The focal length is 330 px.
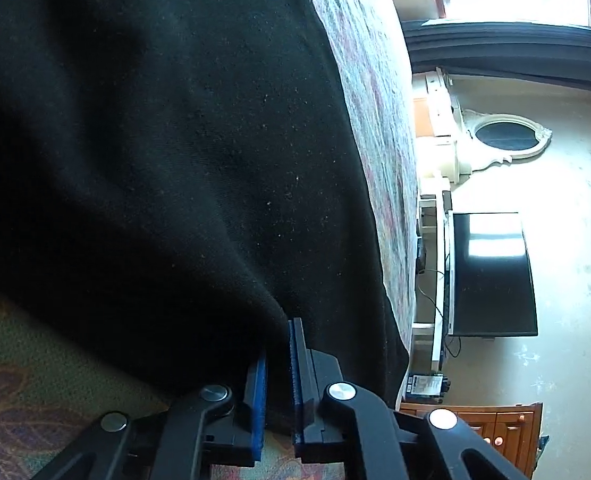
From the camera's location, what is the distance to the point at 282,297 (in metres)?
0.131

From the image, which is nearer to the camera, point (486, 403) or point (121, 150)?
point (121, 150)

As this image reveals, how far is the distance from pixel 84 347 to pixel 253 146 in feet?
0.278

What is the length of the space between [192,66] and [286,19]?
6.7cm

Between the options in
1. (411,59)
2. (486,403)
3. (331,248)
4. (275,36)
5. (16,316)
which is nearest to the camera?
(16,316)

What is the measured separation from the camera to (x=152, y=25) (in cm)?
6.6

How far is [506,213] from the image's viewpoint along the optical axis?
1.806 m

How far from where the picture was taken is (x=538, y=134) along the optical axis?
219.1 centimetres

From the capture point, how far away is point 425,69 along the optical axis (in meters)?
2.628

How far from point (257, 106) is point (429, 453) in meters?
0.122

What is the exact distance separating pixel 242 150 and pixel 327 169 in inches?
2.24

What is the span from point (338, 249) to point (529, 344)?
1.937 meters

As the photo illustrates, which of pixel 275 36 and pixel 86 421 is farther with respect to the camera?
pixel 275 36

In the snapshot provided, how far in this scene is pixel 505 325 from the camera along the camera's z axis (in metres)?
1.356

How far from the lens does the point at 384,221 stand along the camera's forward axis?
343 mm

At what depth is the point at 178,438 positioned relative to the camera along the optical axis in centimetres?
5.9

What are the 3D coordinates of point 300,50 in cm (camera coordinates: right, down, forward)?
(0.3, -8.7, 13.1)

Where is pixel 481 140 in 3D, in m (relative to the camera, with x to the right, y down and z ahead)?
(1.648, -0.879, 2.428)

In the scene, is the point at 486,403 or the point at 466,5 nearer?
the point at 486,403

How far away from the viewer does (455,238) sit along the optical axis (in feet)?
6.032

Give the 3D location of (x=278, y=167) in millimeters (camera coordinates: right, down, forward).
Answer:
(-7, -28, 124)

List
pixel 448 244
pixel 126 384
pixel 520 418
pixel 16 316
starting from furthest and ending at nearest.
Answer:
1. pixel 448 244
2. pixel 520 418
3. pixel 126 384
4. pixel 16 316

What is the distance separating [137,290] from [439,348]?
164.0 centimetres
